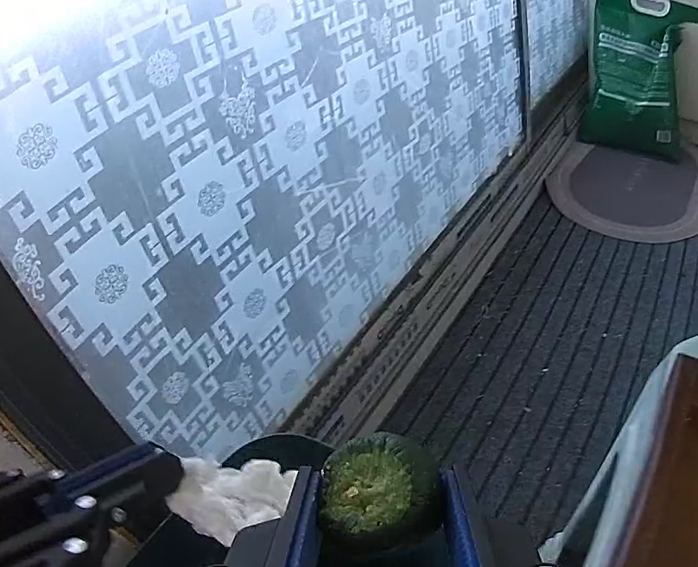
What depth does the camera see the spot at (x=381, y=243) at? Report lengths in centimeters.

65.7 cm

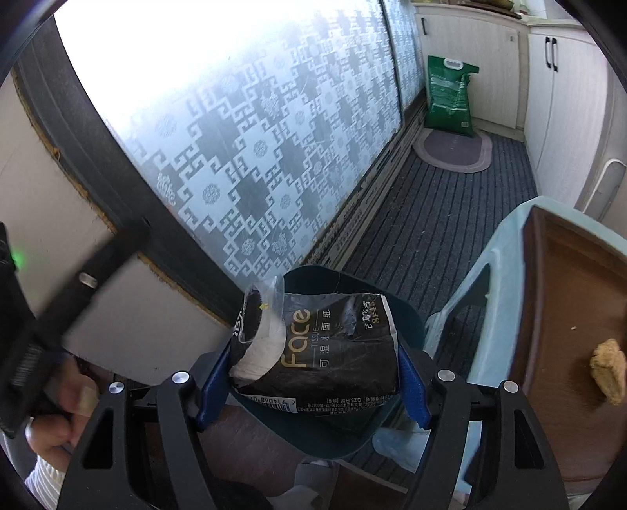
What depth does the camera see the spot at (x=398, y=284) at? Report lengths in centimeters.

60.3 cm

